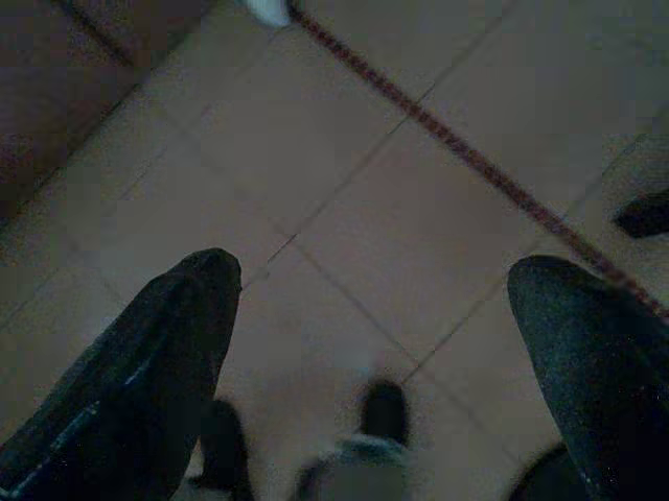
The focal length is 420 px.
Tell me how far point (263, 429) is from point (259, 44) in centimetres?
68.4

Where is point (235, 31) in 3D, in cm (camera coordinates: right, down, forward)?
(-19.1, -41.2, 81.1)

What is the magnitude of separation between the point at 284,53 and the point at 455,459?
2.437 ft

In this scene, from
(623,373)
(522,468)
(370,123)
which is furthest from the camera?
(370,123)

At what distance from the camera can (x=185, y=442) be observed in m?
0.070

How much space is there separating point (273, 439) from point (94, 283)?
43.1 centimetres

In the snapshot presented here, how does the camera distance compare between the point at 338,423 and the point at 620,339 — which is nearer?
the point at 620,339

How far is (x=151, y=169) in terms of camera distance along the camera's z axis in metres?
0.799

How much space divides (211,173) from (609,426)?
0.766m

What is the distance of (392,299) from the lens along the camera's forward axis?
26.64 inches

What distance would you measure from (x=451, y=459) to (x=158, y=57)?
892mm

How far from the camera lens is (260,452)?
0.663 meters

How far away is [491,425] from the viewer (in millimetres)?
630

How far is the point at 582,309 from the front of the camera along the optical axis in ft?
0.239

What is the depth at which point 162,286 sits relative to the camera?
7.6cm

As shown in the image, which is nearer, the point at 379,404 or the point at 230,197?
the point at 379,404

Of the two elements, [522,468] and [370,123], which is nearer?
[522,468]

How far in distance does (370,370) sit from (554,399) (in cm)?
60.6

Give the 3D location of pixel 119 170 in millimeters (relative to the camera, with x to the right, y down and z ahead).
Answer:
(-414, -145, 813)

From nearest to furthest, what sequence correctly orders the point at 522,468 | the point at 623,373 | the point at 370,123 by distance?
the point at 623,373 → the point at 522,468 → the point at 370,123

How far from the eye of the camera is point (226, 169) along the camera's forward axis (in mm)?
762

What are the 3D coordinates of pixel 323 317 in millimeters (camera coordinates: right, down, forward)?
(-18, 117, 688)

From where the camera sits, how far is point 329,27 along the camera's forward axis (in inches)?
30.27
